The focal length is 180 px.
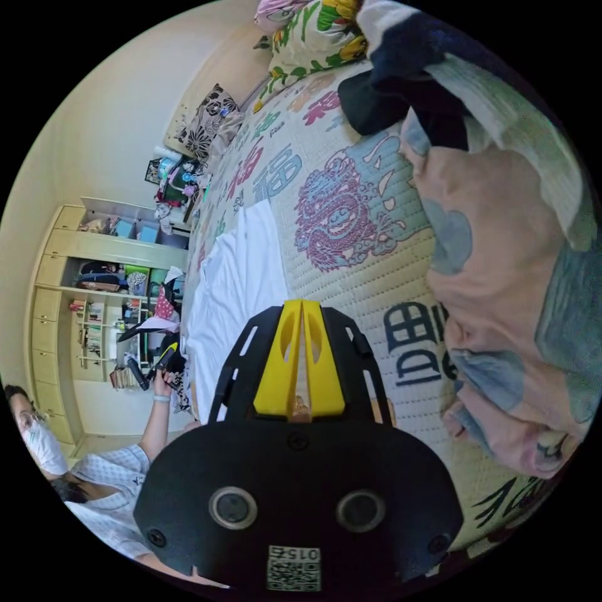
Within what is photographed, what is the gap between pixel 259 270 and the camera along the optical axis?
26.4 centimetres

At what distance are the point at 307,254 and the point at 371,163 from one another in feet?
0.421

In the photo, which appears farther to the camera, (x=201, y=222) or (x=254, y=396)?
(x=201, y=222)

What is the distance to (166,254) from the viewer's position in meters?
2.075

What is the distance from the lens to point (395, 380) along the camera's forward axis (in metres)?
0.122

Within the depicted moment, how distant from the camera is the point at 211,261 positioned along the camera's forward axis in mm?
450

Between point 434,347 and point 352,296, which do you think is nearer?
point 434,347

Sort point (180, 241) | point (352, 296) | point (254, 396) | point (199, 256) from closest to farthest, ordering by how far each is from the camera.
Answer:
point (254, 396) → point (352, 296) → point (199, 256) → point (180, 241)

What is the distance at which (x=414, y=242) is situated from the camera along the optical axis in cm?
12.0

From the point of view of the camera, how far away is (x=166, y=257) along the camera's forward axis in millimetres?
2069

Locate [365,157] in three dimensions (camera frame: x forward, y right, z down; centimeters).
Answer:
(15.0, 7.2, -16.9)

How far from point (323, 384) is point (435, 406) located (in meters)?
0.105

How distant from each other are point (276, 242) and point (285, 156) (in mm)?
190

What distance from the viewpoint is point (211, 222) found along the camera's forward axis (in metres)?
0.583

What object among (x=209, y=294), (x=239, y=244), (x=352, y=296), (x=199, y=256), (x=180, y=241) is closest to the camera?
(x=352, y=296)

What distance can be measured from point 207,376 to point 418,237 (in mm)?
557

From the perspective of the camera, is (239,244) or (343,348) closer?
(343,348)

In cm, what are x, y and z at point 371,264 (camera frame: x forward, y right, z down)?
(14.6, 6.1, -3.6)

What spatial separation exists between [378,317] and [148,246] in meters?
2.977

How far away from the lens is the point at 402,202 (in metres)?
0.126

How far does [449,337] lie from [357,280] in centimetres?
8.9

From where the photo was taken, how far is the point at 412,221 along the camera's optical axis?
0.121 m

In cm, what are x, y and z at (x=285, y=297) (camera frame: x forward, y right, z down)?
(21.9, -2.1, -1.1)
